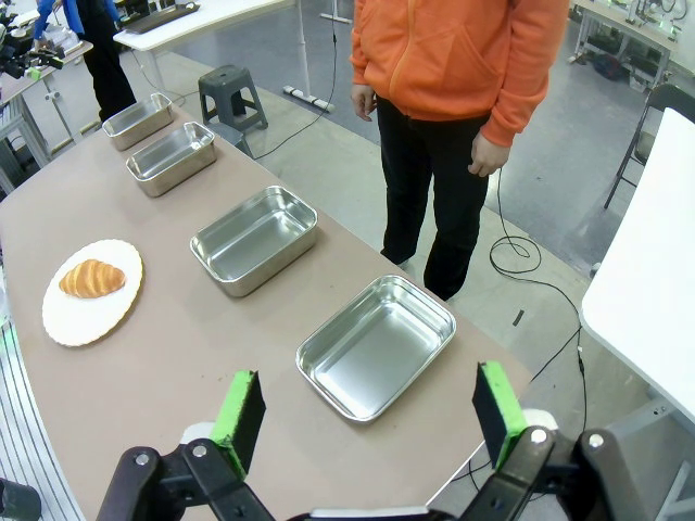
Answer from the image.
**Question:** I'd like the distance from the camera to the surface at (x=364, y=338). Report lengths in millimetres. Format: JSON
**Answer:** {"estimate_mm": 527}

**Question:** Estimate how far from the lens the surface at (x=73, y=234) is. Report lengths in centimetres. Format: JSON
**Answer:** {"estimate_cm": 67.7}

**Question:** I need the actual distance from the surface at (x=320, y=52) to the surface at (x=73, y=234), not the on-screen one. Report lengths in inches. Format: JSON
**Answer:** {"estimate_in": 121.4}

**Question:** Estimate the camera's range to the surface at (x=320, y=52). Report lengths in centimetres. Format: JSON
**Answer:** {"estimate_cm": 311.4}

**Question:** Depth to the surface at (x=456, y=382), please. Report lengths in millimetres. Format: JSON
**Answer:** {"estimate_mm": 481}

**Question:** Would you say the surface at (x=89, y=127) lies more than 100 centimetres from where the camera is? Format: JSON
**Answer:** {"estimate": true}

